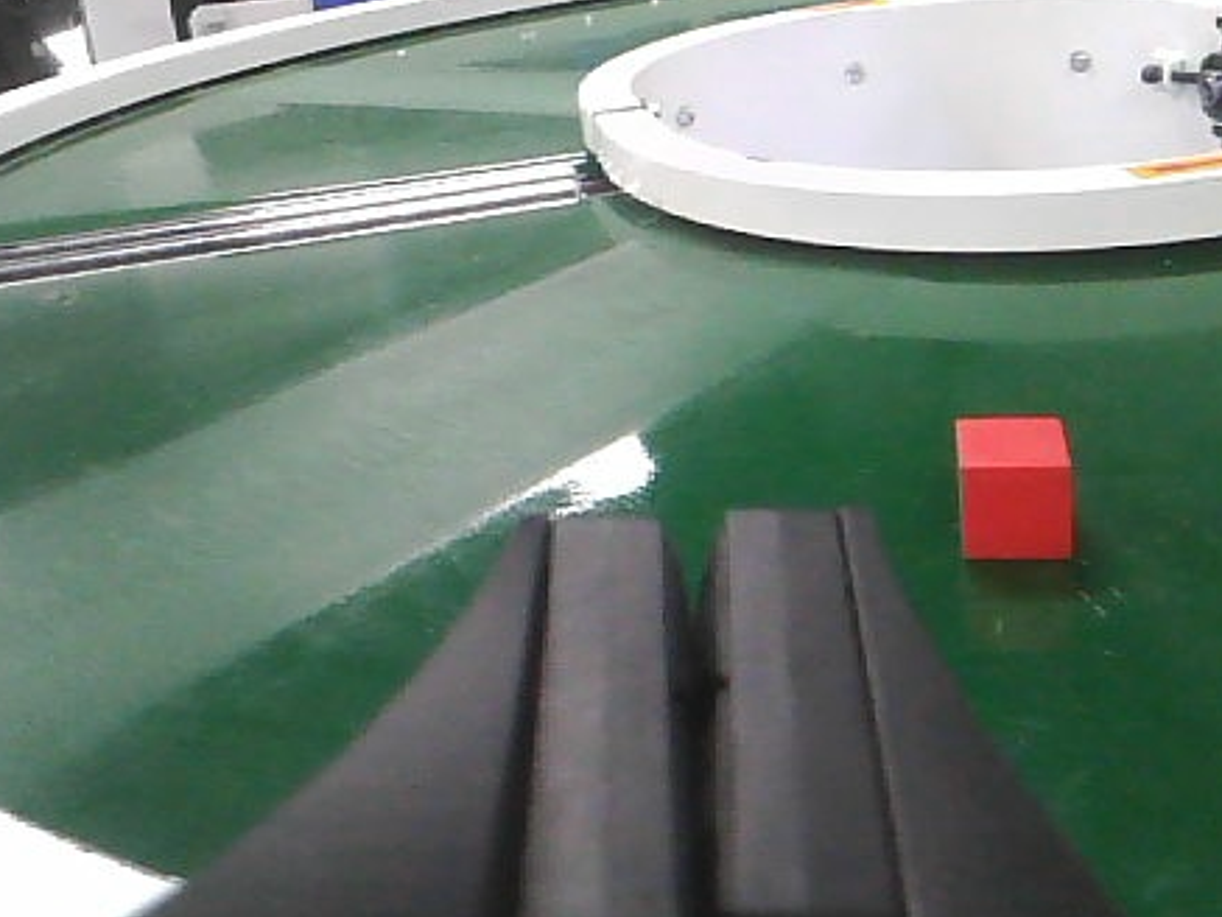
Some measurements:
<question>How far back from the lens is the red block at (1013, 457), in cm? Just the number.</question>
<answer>44.8</answer>
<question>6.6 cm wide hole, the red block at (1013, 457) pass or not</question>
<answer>yes</answer>
